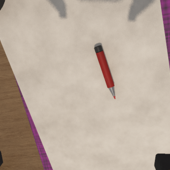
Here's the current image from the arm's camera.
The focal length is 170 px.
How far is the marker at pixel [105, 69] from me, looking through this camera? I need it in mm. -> 285 millimeters.
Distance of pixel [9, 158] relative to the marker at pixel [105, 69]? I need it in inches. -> 66.0 inches.
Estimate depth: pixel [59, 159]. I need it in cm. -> 37.1 centimeters.
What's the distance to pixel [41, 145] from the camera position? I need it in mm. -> 368 millimeters.
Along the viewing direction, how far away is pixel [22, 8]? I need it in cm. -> 29.2 centimeters.
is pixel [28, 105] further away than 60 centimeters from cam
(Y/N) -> N.
